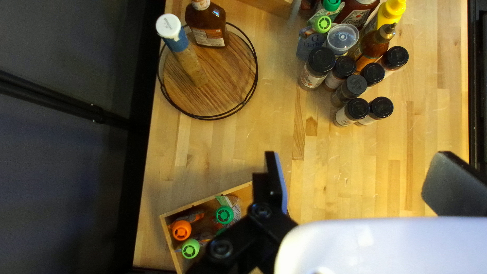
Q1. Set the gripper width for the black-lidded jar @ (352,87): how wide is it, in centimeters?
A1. about 4.0 centimeters

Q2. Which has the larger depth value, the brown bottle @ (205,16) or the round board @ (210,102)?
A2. the round board

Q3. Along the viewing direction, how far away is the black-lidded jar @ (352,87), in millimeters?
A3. about 540 millimeters

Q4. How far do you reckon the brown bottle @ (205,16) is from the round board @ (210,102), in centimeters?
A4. about 19.2 centimeters

